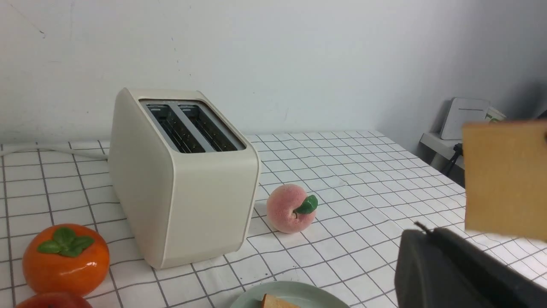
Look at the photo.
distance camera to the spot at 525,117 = 1593 mm
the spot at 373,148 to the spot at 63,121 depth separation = 345 mm
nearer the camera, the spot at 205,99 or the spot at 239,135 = The spot at 239,135
